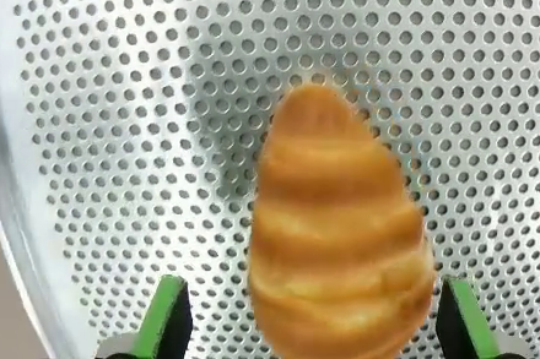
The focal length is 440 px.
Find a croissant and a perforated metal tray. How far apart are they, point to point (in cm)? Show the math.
Croissant: pixel (340, 240), depth ≈ 13.6 cm
Perforated metal tray: pixel (81, 104), depth ≈ 16.0 cm
Offset across the image ≈ 11.1 cm
Depth offset = 16.0 - 13.6 = 2.4 cm
Straight-line distance = √(offset across the image² + depth offset²) = √(11.1² + 2.4²) = 11.4 cm
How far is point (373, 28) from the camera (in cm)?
15.3
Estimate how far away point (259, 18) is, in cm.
15.2
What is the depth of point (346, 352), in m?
0.14
